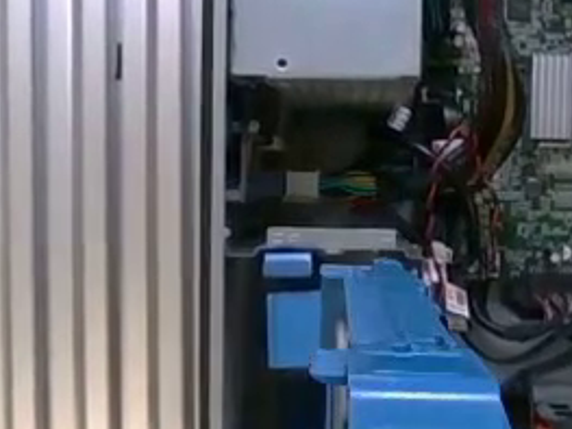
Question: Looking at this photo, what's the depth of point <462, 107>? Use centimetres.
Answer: From where the picture was taken, point <462, 107> is about 41.6 centimetres away.

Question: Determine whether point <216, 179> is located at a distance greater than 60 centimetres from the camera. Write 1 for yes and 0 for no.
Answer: 0

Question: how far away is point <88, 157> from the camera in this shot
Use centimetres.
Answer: The distance from the camera to point <88, 157> is 46.1 centimetres.

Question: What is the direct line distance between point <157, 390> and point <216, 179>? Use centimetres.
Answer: Taking depth into account, point <157, 390> and point <216, 179> are 21.4 centimetres apart.

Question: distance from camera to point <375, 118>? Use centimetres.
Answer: In camera coordinates, point <375, 118> has a depth of 40.2 centimetres.

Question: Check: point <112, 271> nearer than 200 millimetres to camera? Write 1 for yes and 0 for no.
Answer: 0

